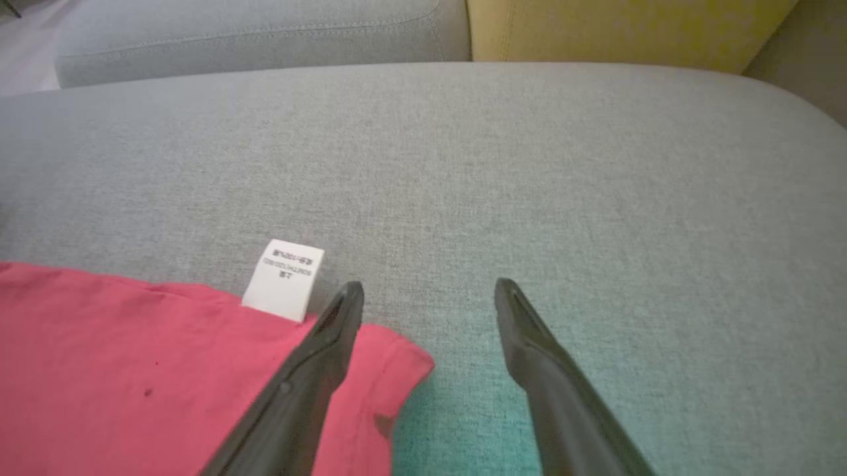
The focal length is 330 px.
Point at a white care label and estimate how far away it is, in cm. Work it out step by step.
Pixel: (284, 279)
Opposite edges: (271, 313), (293, 243)
Span in pixels = √((293 - 271)² + (313 - 243)²) = 73 px
True span ≈ 3.1 cm
Distance from the camera = focal length × true span / span in pixels = 330 × 3.1 / 73 = 14.0 cm
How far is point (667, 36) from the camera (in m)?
0.304
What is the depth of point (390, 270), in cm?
15.5
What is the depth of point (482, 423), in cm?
12.5
